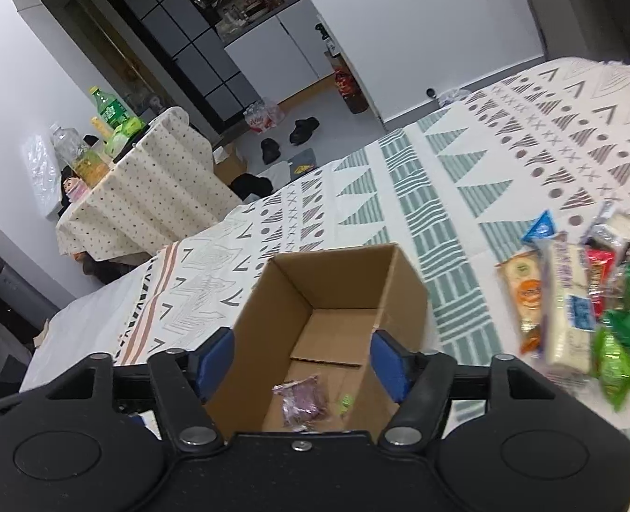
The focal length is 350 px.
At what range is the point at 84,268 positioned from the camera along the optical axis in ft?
4.902

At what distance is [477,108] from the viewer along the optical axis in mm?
524

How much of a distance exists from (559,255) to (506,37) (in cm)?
151.2

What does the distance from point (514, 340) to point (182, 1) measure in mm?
3419

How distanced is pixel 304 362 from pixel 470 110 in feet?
1.627

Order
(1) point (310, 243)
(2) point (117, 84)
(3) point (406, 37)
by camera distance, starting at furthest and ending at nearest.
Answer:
(2) point (117, 84) > (3) point (406, 37) > (1) point (310, 243)

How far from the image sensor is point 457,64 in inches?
51.55

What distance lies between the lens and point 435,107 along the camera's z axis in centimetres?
138.3

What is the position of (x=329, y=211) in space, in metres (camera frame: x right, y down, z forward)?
(0.024, -0.074, 0.573)

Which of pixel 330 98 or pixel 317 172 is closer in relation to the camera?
pixel 317 172

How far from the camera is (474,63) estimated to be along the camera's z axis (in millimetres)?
1293

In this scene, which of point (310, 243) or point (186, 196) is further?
point (186, 196)

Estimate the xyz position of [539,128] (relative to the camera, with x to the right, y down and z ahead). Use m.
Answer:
(0.331, -0.184, 0.410)

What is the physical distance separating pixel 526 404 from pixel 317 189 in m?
0.607

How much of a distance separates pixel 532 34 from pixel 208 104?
2.894m

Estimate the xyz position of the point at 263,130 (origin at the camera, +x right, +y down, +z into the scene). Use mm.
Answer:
(-393, -965, 2549)

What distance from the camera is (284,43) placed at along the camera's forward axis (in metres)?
2.282

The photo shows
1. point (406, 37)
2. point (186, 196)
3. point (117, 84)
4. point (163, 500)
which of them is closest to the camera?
point (163, 500)

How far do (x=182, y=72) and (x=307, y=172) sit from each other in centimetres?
212.9

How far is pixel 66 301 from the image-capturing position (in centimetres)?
148.8

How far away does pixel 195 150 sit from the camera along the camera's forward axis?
1.020 metres

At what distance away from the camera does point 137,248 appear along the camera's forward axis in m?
0.964

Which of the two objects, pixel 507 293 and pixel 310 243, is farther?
pixel 310 243
